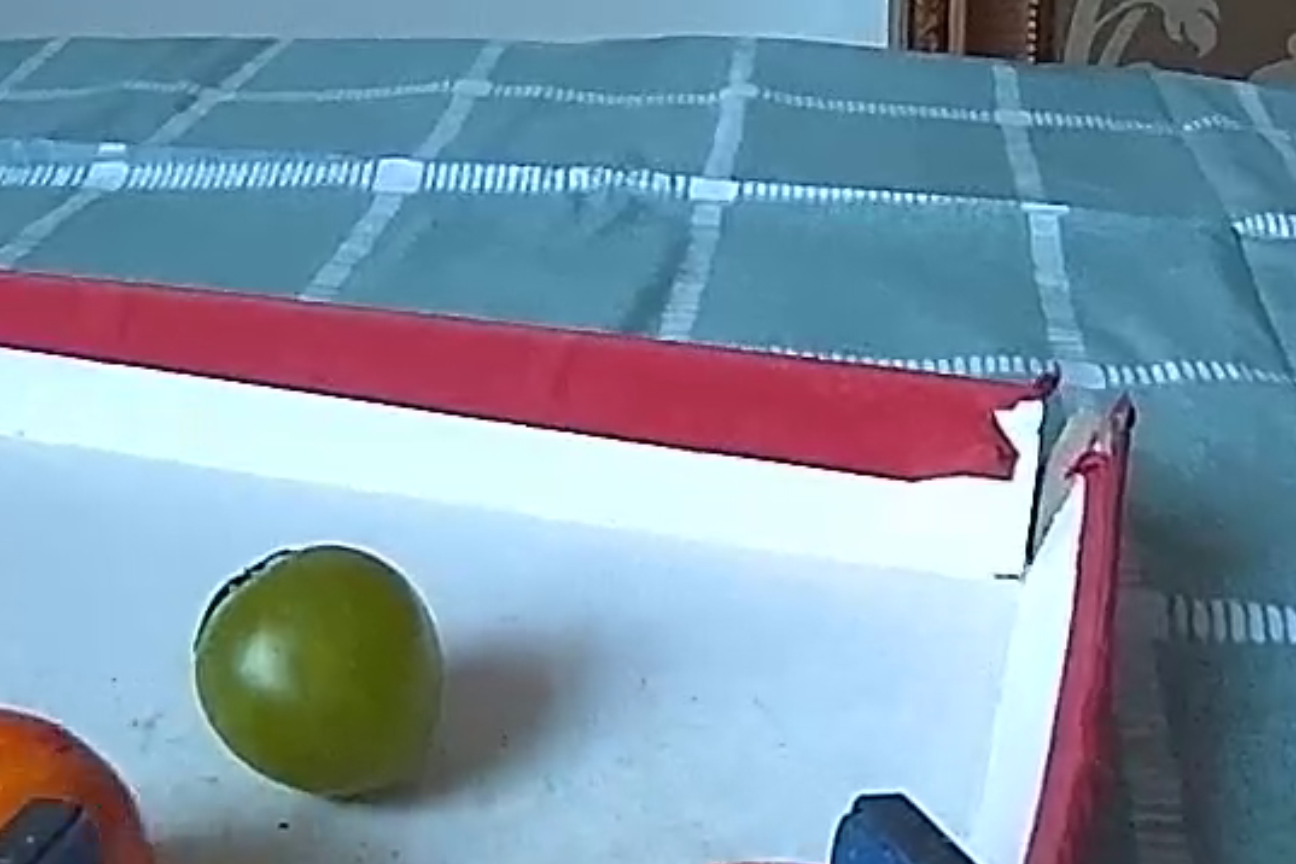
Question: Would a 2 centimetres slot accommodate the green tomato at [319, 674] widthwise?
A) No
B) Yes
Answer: A)

